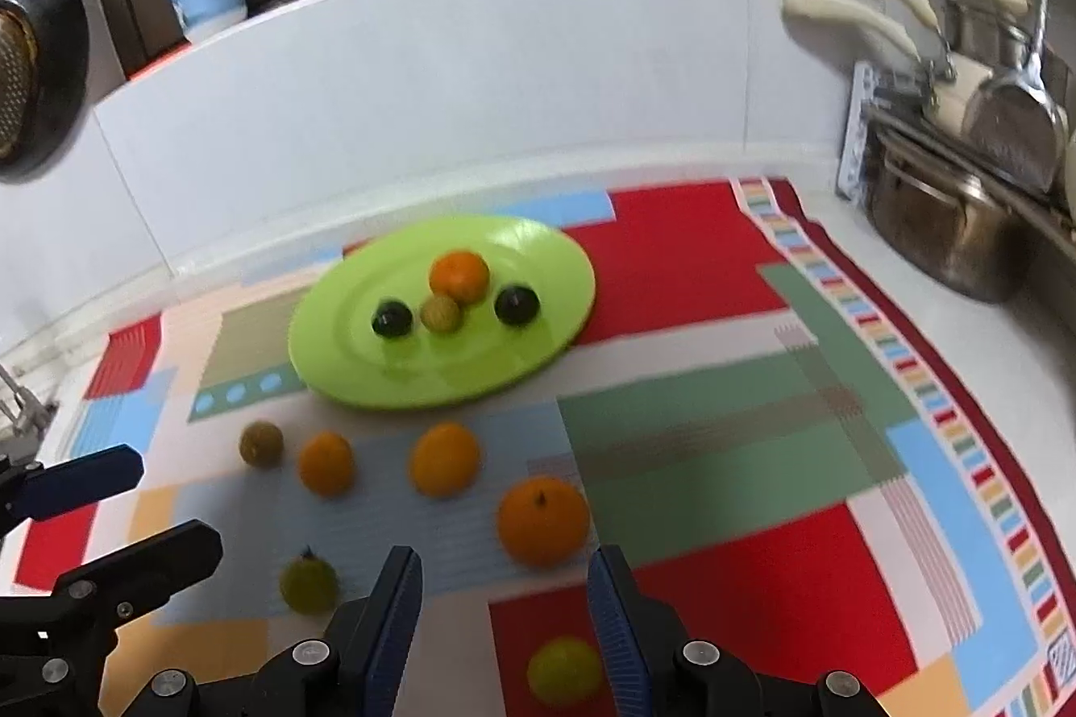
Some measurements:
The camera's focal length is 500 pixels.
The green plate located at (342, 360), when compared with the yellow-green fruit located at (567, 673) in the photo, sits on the left.
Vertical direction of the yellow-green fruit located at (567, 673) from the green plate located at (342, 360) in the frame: down
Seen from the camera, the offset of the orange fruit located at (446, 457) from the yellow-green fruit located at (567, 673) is 51 mm left, 76 mm up and 68 mm forward.
